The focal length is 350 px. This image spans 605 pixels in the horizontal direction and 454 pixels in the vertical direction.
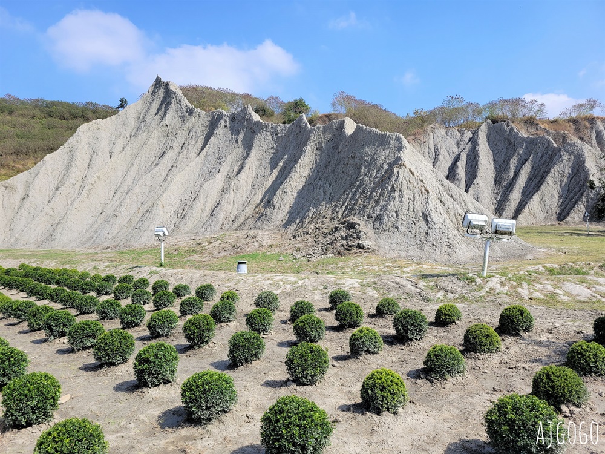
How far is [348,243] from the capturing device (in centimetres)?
2484

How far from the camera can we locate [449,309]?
1237 cm

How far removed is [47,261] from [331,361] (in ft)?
98.3

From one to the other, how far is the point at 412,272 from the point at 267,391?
12285 mm

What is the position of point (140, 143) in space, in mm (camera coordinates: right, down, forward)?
(-22828, -11734, 49500)

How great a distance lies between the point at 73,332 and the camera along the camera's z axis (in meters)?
11.2

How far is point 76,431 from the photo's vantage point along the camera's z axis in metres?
5.32

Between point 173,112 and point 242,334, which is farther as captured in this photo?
point 173,112

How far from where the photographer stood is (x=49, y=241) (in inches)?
1634

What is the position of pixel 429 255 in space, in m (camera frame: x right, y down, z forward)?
(8.36, 1.89, 23.03)

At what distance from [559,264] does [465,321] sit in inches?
361

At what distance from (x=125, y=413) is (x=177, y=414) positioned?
115 centimetres

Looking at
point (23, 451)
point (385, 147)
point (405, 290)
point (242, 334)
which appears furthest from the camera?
point (385, 147)

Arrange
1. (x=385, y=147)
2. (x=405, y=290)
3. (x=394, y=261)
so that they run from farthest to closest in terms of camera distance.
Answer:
(x=385, y=147), (x=394, y=261), (x=405, y=290)

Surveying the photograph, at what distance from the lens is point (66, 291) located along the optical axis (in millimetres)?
17500

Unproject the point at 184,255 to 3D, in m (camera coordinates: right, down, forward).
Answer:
(-9.67, 2.31, 28.84)

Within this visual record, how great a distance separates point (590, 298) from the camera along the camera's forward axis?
47.5ft

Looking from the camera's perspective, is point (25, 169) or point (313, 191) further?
point (25, 169)

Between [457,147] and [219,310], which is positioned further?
[457,147]

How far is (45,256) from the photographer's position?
32469 mm

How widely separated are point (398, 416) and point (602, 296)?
1290cm

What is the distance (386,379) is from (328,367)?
6.98 ft

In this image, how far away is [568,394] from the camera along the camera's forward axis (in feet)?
23.0
